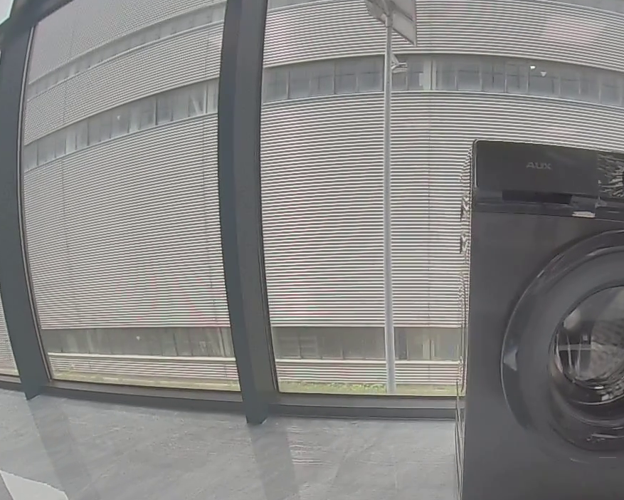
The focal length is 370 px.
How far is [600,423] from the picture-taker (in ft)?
1.650

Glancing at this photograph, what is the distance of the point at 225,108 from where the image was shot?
128.4 centimetres

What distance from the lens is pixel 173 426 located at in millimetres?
1389

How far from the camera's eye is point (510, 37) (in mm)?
1104

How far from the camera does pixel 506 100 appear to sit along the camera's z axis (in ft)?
3.680

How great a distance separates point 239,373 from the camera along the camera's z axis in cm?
134.1

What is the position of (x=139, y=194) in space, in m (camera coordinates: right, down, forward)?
(-0.725, -0.246, 1.613)

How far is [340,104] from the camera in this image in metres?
1.314

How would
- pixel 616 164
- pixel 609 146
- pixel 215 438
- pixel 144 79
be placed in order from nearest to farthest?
1. pixel 616 164
2. pixel 609 146
3. pixel 215 438
4. pixel 144 79

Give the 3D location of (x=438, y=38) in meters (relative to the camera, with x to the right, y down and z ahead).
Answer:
(0.376, -0.750, 1.188)

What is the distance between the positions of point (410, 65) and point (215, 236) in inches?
36.43

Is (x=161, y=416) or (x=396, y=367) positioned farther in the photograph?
(x=161, y=416)

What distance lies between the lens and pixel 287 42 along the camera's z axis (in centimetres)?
137.1

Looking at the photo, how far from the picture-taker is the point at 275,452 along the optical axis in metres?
1.118

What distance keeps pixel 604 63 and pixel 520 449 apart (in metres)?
1.308

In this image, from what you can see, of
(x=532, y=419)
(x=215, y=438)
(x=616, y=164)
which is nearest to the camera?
(x=616, y=164)

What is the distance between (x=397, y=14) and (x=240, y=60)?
541mm

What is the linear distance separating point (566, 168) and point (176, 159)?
1406mm

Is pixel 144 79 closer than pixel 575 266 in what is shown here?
No

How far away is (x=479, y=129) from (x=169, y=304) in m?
1.372

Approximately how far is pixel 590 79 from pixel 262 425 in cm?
172.0

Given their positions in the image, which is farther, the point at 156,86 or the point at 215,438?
the point at 156,86

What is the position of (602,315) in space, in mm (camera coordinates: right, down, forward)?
(531, 99, 537)
